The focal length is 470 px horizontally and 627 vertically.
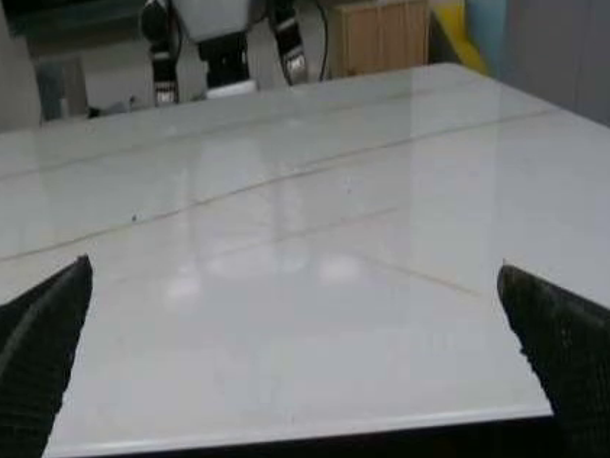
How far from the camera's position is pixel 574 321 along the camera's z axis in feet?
0.337

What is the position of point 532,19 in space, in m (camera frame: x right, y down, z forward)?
(0.662, -0.460, 1.501)

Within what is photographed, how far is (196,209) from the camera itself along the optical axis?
1.390 ft

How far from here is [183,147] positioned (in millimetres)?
620

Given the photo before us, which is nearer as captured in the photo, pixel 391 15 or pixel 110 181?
pixel 110 181

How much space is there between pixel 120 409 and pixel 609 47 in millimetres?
1326

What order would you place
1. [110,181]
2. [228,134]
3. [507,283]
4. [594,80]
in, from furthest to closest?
[594,80] → [228,134] → [110,181] → [507,283]

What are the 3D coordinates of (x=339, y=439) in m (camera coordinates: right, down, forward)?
(0.015, 0.069, 0.204)

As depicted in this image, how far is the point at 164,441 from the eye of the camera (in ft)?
0.654

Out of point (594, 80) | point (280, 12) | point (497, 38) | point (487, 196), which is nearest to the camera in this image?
point (487, 196)

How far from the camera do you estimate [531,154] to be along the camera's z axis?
457mm

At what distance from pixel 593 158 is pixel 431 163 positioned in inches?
5.08

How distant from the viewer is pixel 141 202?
1.490 feet

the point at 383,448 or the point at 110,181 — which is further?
the point at 110,181

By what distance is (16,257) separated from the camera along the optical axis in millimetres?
374

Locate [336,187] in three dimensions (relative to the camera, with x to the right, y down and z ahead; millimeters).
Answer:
(27, -28, 436)

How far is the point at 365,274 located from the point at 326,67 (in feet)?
6.937

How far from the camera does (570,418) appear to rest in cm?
10.4

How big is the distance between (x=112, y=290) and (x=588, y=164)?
1.286 ft

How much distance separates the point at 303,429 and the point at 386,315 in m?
0.081

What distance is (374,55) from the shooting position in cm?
214.3

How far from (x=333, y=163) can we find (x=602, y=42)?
3.386 feet

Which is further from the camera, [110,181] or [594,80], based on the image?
[594,80]
